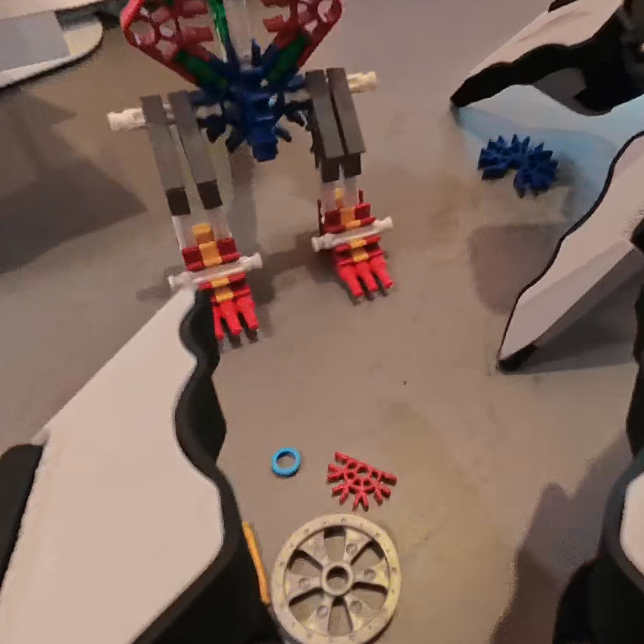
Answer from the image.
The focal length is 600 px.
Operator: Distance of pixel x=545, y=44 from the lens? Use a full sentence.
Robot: The distance from the camera to pixel x=545, y=44 comes out to 24.8 centimetres.
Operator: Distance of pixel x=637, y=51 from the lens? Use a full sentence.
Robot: The distance from the camera to pixel x=637, y=51 comes out to 20.5 centimetres.
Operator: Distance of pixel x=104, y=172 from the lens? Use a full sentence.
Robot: The distance from the camera to pixel x=104, y=172 comes out to 29.1 centimetres.
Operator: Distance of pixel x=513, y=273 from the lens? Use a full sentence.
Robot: The distance from the camera to pixel x=513, y=273 comes out to 24.6 centimetres.
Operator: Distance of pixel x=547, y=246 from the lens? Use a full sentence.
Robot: The distance from the camera to pixel x=547, y=246 comes out to 25.3 centimetres.
